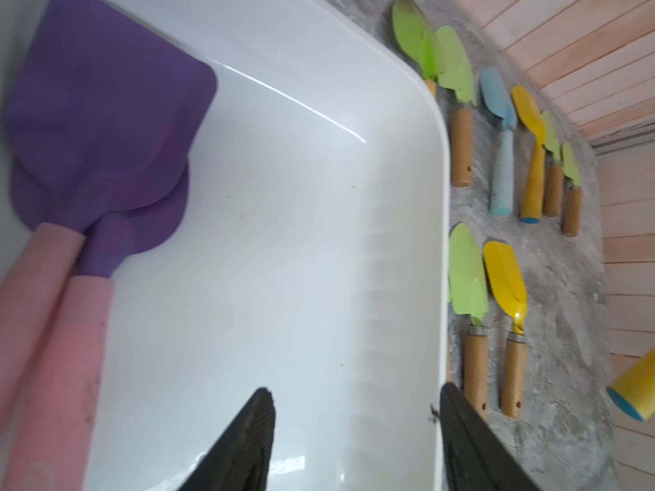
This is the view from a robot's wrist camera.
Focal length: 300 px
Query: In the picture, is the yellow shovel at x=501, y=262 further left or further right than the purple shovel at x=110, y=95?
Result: right
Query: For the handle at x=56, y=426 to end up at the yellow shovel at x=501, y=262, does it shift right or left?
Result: right
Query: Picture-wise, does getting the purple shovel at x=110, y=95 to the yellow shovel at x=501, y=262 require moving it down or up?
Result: down
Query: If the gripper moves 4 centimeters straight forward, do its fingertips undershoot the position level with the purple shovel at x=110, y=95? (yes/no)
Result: yes
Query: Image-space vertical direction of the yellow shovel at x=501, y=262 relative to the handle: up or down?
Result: up
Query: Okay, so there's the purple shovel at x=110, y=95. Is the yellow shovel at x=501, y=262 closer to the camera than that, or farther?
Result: farther
